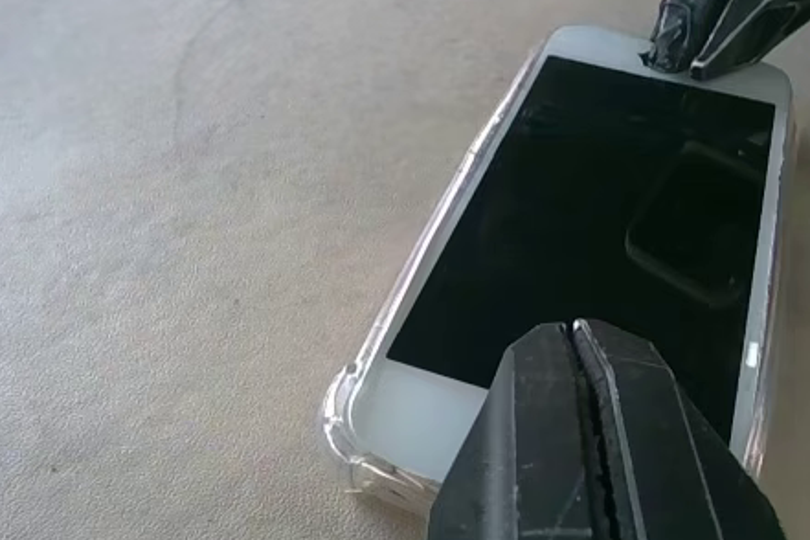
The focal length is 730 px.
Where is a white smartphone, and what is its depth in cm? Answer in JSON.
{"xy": [616, 193], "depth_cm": 14.3}
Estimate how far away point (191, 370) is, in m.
0.125
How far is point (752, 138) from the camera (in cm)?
15.4
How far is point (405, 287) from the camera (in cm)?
12.4
